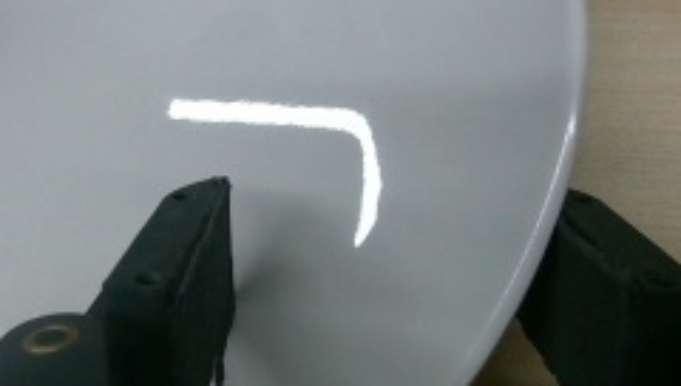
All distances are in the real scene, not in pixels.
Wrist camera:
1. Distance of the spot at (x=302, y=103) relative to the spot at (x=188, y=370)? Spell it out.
Two inches.
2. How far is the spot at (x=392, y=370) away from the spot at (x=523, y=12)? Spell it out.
Two inches.
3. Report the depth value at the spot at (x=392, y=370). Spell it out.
Three inches.
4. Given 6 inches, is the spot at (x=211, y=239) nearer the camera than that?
Yes.
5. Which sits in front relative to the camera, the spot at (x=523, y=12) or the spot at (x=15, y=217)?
The spot at (x=523, y=12).
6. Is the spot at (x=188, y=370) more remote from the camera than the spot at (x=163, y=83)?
No.
